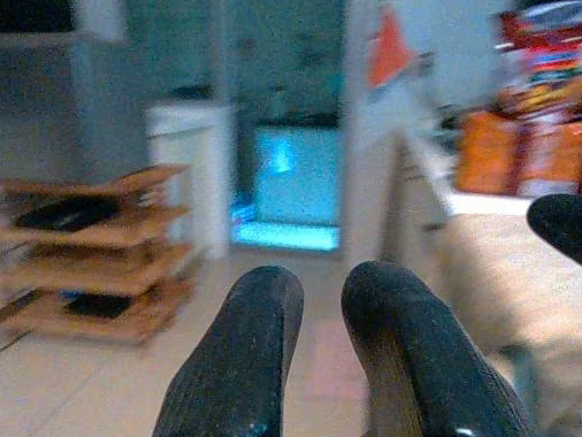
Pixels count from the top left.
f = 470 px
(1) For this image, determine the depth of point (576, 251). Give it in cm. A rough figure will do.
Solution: 18 cm
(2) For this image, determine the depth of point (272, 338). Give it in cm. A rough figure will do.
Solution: 7 cm
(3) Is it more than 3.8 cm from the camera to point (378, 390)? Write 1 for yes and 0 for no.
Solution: 1
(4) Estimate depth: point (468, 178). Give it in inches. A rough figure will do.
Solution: 28 in
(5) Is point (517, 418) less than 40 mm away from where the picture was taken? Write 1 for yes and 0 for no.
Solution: 0
